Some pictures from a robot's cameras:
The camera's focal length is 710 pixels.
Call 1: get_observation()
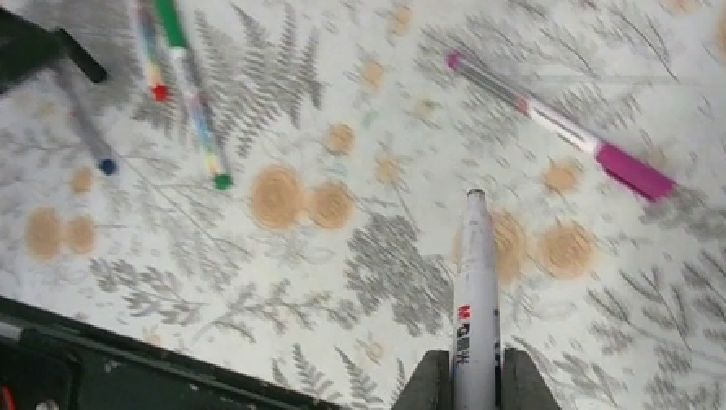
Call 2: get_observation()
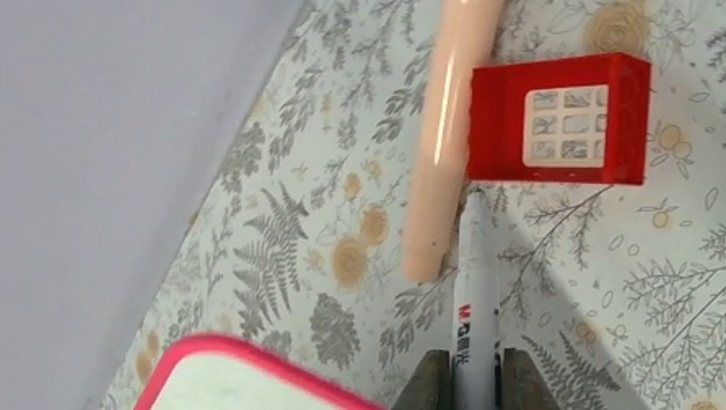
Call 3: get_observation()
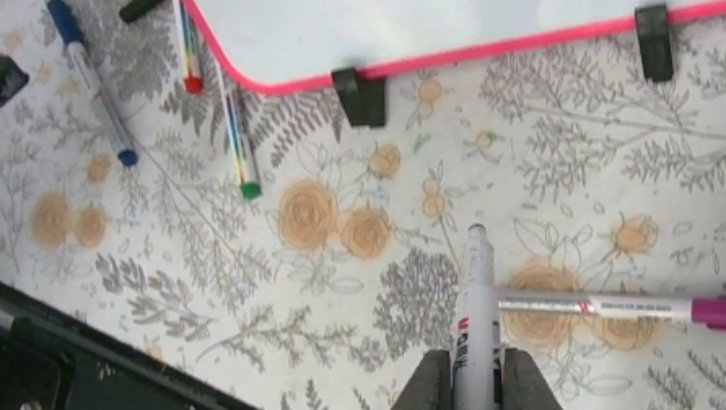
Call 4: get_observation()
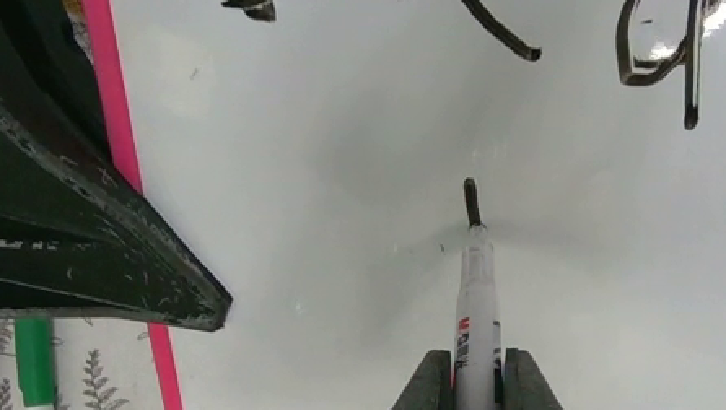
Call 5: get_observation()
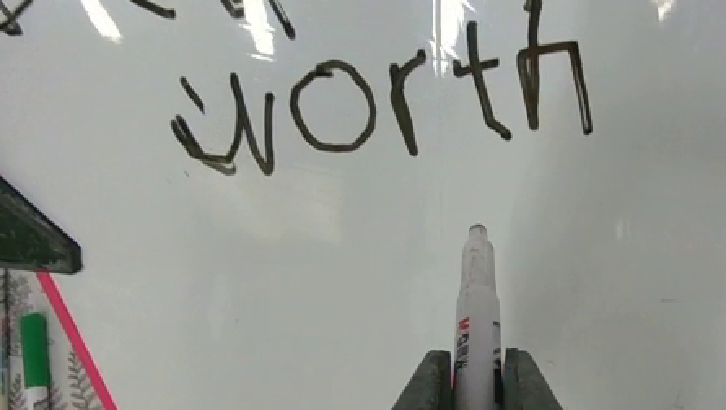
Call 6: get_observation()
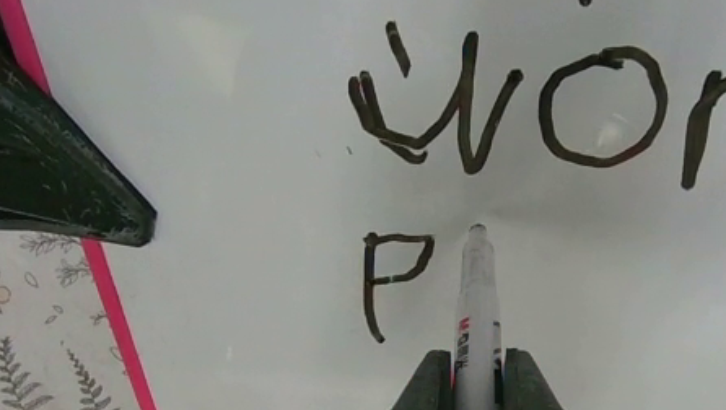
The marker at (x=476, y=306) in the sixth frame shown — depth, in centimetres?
14.9 cm or so.
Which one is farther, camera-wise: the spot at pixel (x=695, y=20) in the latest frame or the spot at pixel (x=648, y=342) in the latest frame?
That would be the spot at pixel (x=648, y=342) in the latest frame.
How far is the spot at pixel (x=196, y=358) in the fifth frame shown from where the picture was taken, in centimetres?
Around 32.2 cm.
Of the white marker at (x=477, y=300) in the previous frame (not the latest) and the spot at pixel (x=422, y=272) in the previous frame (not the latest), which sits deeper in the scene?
It's the spot at pixel (x=422, y=272) in the previous frame (not the latest).
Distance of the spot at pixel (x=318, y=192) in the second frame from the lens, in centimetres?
Estimated at 57.6 cm.
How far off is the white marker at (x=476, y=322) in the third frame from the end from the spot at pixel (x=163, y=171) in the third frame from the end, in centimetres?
I get 9.3 cm.
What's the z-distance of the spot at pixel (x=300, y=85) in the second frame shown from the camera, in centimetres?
Around 59.4 cm.
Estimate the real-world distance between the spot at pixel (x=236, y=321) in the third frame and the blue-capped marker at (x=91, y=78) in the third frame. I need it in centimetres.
It's about 19.9 cm.
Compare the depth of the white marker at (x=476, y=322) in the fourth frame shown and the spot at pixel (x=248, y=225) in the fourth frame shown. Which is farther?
The spot at pixel (x=248, y=225) in the fourth frame shown, by depth.
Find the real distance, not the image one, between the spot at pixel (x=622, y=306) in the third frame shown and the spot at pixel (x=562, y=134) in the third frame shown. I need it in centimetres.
Looks like 8.9 cm.
